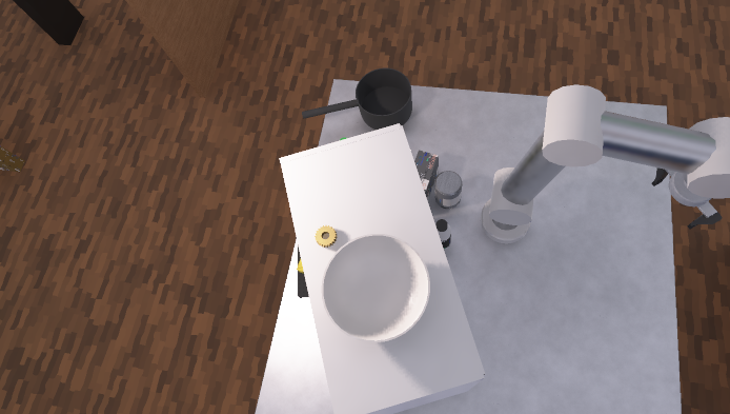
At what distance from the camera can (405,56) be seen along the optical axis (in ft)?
9.22

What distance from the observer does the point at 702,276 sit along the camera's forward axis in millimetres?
2190

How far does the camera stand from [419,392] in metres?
0.80

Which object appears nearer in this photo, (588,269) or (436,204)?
(588,269)

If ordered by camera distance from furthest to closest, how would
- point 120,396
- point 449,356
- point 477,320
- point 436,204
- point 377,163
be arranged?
1. point 120,396
2. point 436,204
3. point 477,320
4. point 377,163
5. point 449,356

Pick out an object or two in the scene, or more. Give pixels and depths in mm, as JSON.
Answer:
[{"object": "bowl", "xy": [376, 288], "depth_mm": 858}, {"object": "pot", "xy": [377, 99], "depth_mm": 1646}, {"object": "can", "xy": [448, 190], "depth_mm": 1387}, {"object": "gear", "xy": [328, 240], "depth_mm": 892}]

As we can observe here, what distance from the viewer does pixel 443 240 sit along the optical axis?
1.36 metres

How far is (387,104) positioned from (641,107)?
0.77 metres

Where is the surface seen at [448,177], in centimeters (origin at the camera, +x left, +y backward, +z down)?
(-22.8, -140.1, -8.0)

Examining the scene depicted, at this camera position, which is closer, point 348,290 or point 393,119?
point 348,290

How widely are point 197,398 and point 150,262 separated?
0.69 metres

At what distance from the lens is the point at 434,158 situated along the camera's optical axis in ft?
4.73

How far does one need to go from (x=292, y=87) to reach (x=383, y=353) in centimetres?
223.2

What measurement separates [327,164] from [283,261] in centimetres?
158.6

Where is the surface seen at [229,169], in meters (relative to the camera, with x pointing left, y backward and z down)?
(0.694, -2.698, -0.196)

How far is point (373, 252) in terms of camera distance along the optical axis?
86.4cm

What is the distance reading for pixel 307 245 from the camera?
2.970 feet

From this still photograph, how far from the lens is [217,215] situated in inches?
102.79
